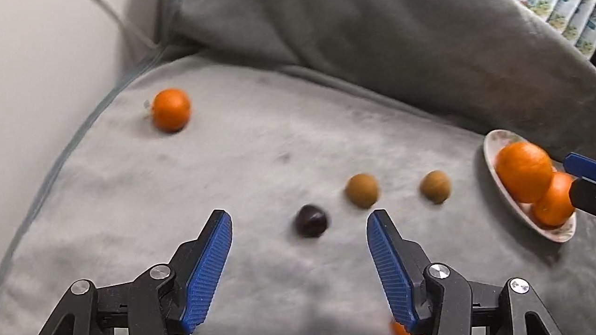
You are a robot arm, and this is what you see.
Real dimensions only: which is smaller, the small orange fruit near (x=171, y=107) or the dark purple round fruit near (x=311, y=222)?
A: the dark purple round fruit
B: the small orange fruit
-> A
which direction does the plate near (x=496, y=139) need to be dragged to reach the dark purple round fruit near (x=311, y=222), right or left?
A: right
B: left
-> B
In relation to the small orange fruit near (x=171, y=107), is the dark purple round fruit near (x=311, y=222) right or left in the image?
A: left
B: right
-> B
